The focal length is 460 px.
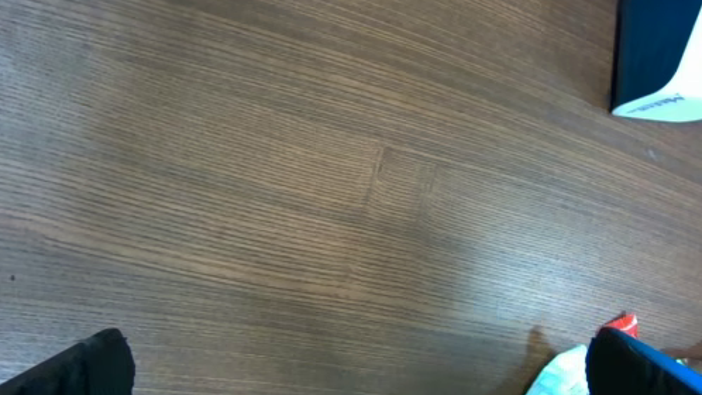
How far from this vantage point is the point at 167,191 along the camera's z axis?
243 mm

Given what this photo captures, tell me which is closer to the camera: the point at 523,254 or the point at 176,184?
the point at 176,184

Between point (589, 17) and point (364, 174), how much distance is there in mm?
202

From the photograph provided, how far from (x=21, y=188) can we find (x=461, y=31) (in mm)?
259

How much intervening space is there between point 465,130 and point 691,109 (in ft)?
0.517

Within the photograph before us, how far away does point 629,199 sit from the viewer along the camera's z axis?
1.102 feet

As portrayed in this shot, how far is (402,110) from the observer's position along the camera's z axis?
0.279 meters

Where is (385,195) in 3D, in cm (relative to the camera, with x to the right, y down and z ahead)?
(2.1, -0.1, 27.9)

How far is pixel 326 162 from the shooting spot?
0.877ft

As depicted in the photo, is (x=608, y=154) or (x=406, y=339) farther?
(x=608, y=154)

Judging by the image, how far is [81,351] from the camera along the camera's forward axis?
0.082m

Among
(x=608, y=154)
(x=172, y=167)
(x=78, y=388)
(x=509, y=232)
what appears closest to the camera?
(x=78, y=388)

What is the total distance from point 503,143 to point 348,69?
0.115 metres

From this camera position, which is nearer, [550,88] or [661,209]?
[550,88]

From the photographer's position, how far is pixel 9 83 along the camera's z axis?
8.67 inches

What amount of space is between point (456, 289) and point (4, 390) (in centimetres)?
25.9

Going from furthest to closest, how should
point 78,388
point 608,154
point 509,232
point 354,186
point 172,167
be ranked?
1. point 608,154
2. point 509,232
3. point 354,186
4. point 172,167
5. point 78,388

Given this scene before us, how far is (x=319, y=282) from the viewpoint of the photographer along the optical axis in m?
0.270

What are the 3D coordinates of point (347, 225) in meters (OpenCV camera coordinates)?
(-0.002, 0.016, 0.273)

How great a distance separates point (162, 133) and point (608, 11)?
1.020ft

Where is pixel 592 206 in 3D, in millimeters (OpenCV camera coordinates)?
(175, 7, 326)

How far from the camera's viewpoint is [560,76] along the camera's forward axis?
1.022 ft

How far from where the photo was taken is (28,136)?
8.80 inches
